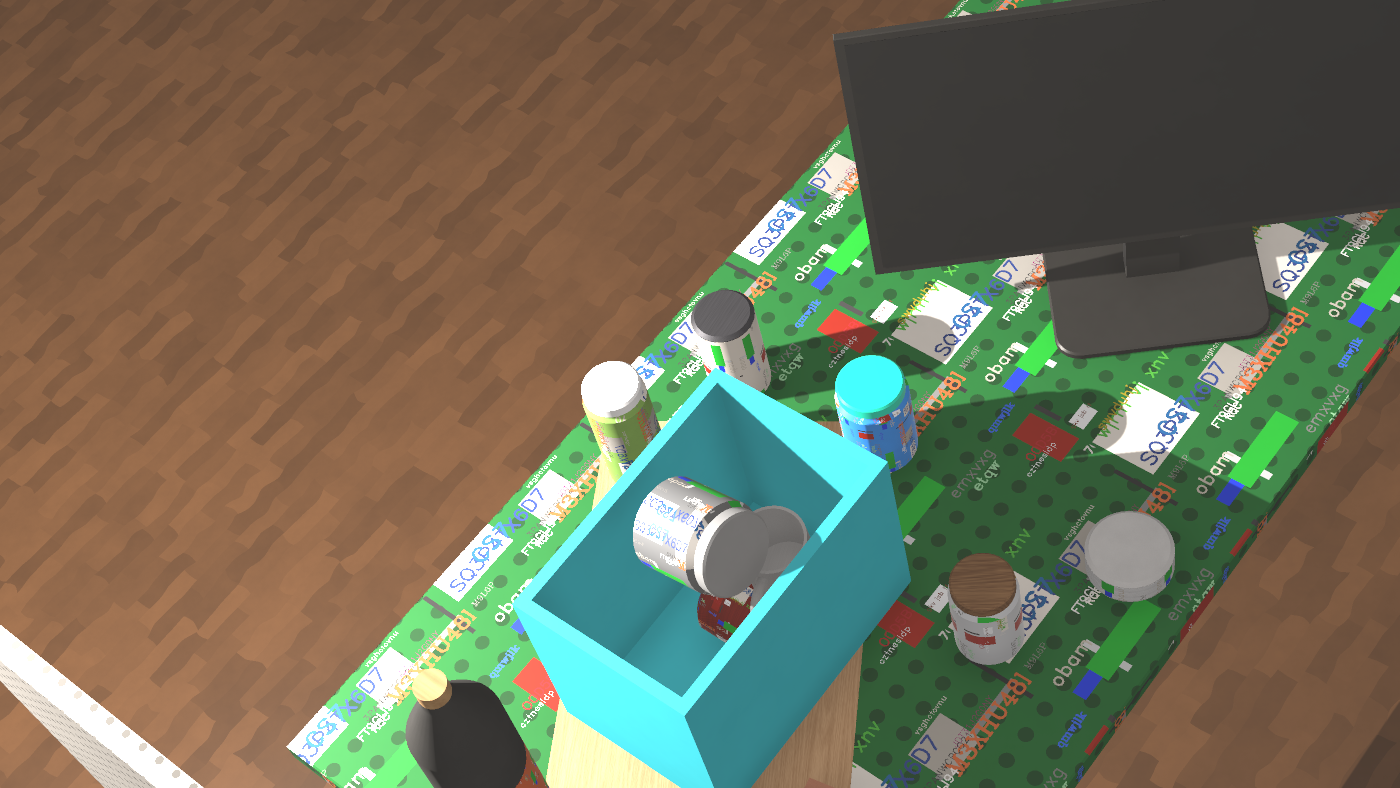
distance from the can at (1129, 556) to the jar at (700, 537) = 0.44 m
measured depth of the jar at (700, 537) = 1.89 m
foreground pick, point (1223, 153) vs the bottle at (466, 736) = The bottle at (466, 736)
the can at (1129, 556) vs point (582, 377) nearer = The can at (1129, 556)
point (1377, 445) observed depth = 3.18 m
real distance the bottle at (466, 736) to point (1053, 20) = 0.82 m
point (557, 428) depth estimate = 3.45 m
